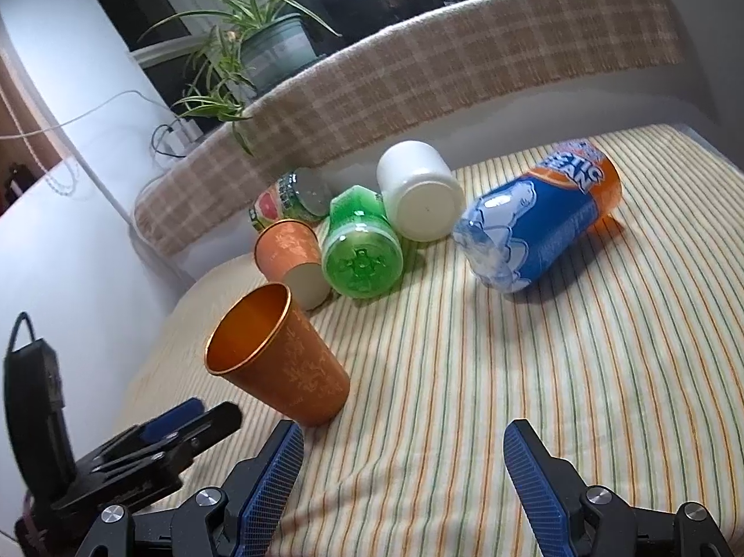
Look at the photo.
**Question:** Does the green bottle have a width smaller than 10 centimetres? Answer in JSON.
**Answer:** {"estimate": true}

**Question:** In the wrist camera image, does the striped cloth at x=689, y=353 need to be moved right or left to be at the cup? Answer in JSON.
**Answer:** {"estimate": "left"}

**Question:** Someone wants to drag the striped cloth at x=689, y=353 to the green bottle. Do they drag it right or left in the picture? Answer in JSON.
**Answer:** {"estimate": "left"}

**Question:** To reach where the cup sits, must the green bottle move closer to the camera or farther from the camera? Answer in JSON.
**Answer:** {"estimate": "closer"}

